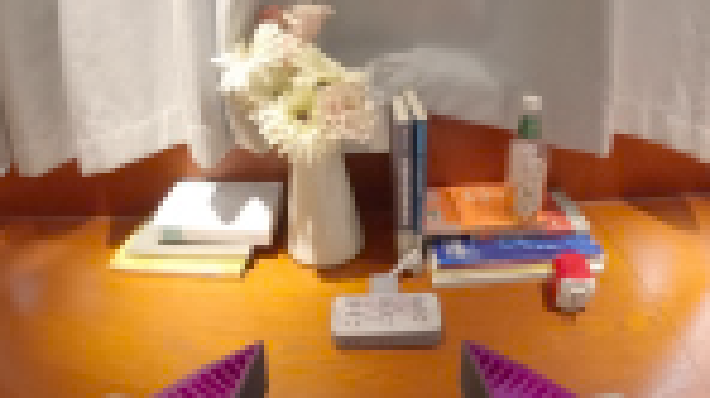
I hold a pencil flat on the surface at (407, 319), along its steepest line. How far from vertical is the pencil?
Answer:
~86 deg
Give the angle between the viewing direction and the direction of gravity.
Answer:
~62 deg
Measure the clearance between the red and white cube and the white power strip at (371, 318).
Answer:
~16.9 cm
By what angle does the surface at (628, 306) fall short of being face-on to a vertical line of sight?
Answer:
~0 deg
